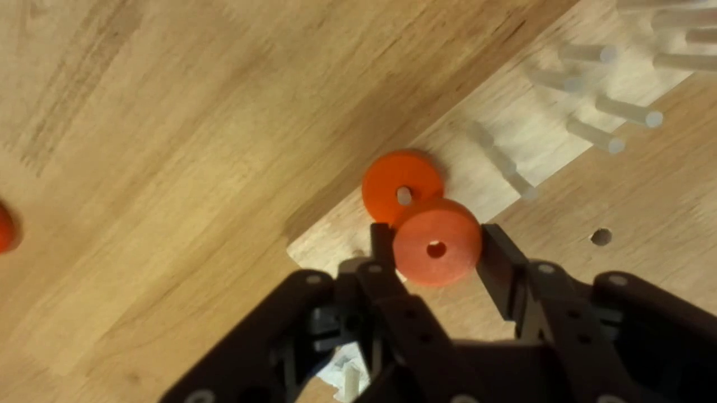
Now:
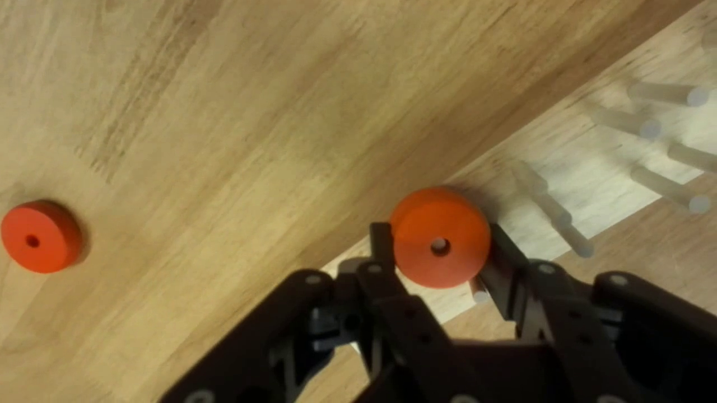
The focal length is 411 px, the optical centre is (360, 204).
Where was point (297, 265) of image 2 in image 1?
[223, 253]
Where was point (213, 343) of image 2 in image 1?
[145, 323]
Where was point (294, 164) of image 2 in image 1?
[214, 165]
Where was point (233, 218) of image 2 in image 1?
[159, 211]
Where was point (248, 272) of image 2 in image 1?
[175, 259]
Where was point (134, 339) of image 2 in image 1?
[68, 319]
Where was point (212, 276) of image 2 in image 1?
[141, 263]
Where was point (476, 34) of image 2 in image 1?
[370, 60]
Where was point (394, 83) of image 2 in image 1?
[301, 98]
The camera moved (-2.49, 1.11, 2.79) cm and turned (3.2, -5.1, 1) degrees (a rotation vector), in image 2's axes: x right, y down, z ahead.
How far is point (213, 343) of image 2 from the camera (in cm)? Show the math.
In image 1: (145, 323)
Lens distortion: small
With the camera's turn undone = (145, 323) rotated by (-3.2, 5.1, -1) degrees = (189, 346)
Disparity in x = 189 - 213 = -24 px
Pixels from centre = 189 - 360 = -171 px
Depth = (focal length × move right - pixels from centre × move ahead) / disparity = (411 × (-2.49) - (-171) × 2.79) / (-24) = (-1023.39 - (-477.09)) / (-24) = -546.3 / (-24) = 22.8 cm
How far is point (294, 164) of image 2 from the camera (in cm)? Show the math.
In image 1: (214, 165)
Lens distortion: small
With the camera's turn undone = (214, 165) rotated by (-3.2, 5.1, -1) degrees = (254, 191)
Disparity in x = 254 - 294 = -40 px
Pixels from centre = 254 - 360 = -106 px
Depth = (focal length × move right - pixels from centre × move ahead) / disparity = (411 × (-2.49) - (-106) × 2.79) / (-40) = (-1023.39 - (-295.74)) / (-40) = -727.65 / (-40) = 18.2 cm
